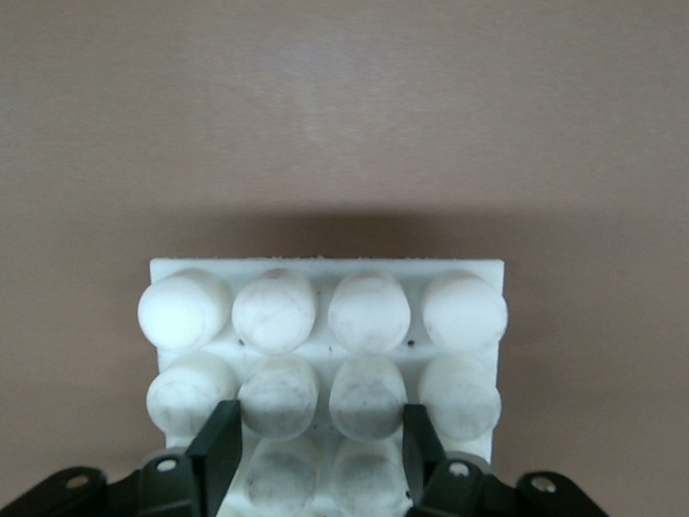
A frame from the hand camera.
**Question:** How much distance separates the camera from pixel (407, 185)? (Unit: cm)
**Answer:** Close to 15.8 centimetres.

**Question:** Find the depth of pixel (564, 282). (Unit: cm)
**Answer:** It's 16.1 centimetres away.

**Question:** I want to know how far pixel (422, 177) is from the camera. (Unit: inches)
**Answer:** 6.2 inches.

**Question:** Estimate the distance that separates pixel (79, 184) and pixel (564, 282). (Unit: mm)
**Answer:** Around 179 millimetres, point to point.

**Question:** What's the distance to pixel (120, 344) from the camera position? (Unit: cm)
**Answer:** The camera is 17.4 centimetres from pixel (120, 344).

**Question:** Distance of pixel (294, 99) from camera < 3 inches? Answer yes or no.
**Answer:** no

